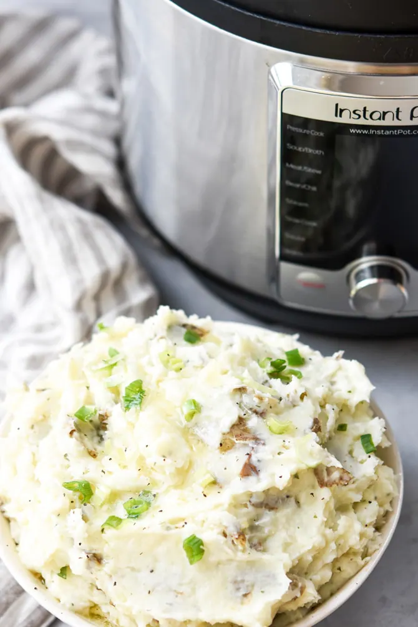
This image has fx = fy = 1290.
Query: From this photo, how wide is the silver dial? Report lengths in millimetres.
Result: Around 38 millimetres.
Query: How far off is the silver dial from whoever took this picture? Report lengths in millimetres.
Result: Around 780 millimetres.
